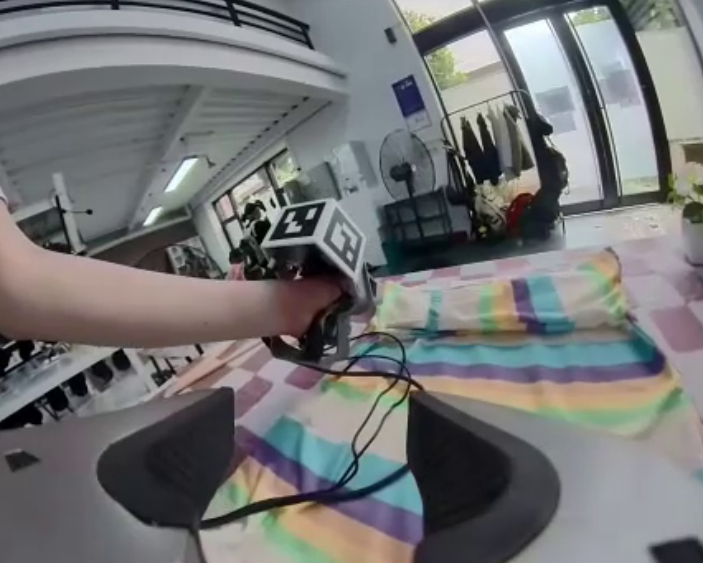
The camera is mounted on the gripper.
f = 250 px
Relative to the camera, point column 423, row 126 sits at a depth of 2.69 metres.
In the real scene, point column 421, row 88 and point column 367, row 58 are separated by 0.84 metres, point to point.
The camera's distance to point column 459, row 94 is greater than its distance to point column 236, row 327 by 2.35 metres.
